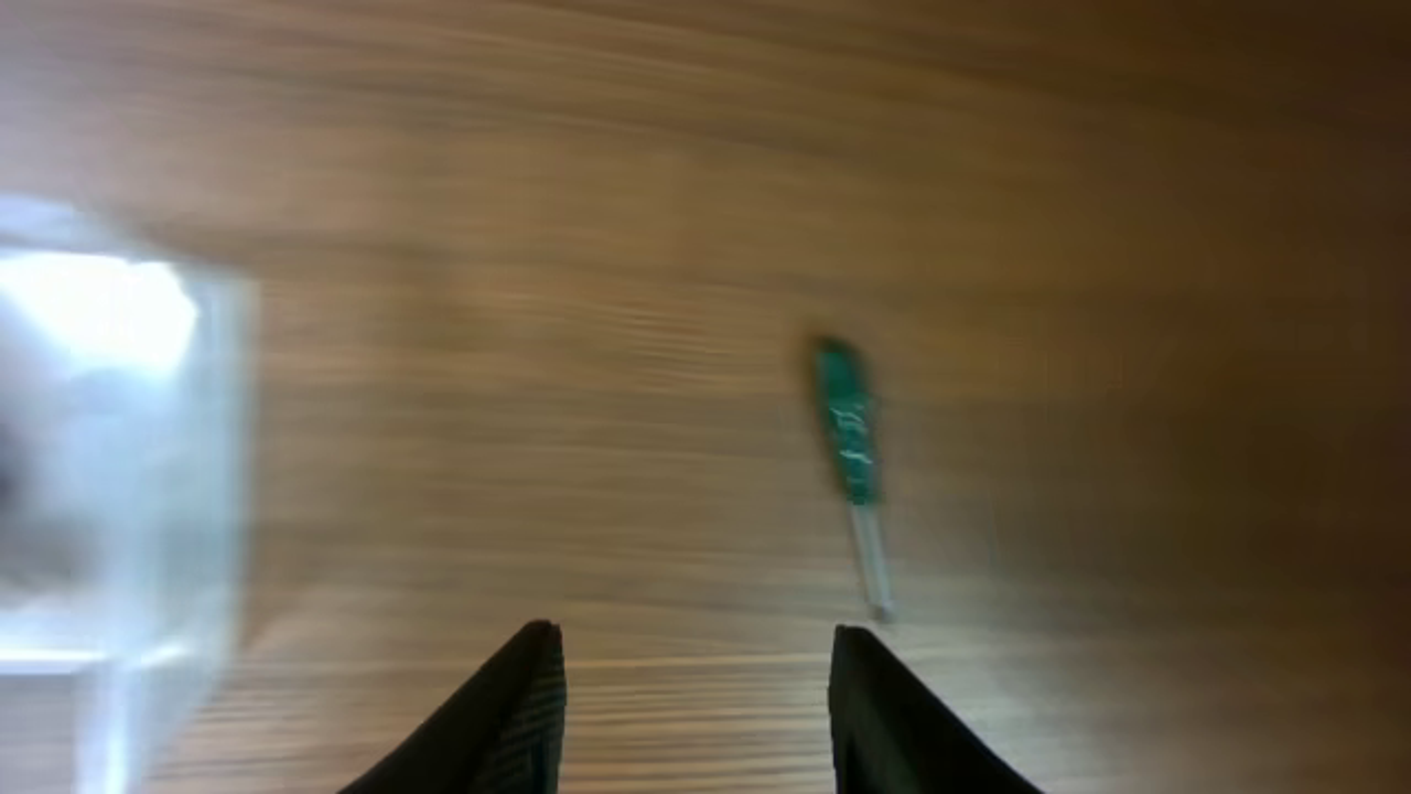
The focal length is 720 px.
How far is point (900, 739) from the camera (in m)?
0.064
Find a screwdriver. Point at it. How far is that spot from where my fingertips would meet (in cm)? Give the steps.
Where the fingertips would meet: at (697, 657), depth ≈ 9.5 cm
Screwdriver: at (845, 404), depth ≈ 31.3 cm
Forward = object depth - fingertip depth = 31.3 - 9.5 = 21.8 cm
Right of the fingertips ≈ 6.4 cm
Down from the fingertips ≈ -3.0 cm
Total distance = √(forward² + right² + down²) = √(21.8² + 6.4² + (-3.0)²) = 22.9 cm
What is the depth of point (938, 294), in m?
0.317
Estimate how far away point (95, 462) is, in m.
0.269
